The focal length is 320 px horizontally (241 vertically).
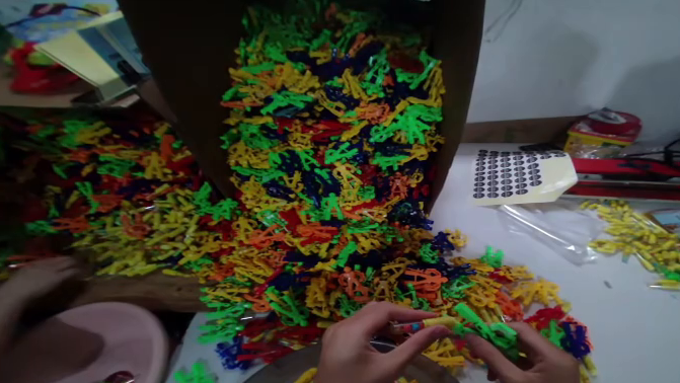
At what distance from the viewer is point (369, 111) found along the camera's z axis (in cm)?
73.1

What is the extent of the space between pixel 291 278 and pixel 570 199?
79.0 cm

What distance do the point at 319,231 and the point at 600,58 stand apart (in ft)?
3.725

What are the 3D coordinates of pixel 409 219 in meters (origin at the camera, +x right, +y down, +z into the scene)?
(0.167, 0.088, 0.750)

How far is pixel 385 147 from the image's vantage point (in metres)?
0.736

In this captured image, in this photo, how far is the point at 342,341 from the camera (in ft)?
0.743

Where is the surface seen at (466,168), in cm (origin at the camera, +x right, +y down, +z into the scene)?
(40.5, -9.8, 101.2)

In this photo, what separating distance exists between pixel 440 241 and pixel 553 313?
302 millimetres

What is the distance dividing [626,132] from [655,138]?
5.97 inches

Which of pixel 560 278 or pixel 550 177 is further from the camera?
pixel 550 177

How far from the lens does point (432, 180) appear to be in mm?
730

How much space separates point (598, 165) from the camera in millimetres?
799

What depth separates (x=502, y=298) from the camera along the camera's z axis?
1.707 ft

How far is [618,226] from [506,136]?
621 millimetres

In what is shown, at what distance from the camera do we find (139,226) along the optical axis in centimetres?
78.4

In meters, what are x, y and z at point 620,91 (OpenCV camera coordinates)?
(0.889, -0.425, 0.992)

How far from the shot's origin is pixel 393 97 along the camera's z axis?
73.2cm

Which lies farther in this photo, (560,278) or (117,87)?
(117,87)

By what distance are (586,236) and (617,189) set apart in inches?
9.83

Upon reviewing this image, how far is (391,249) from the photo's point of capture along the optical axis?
0.626 m
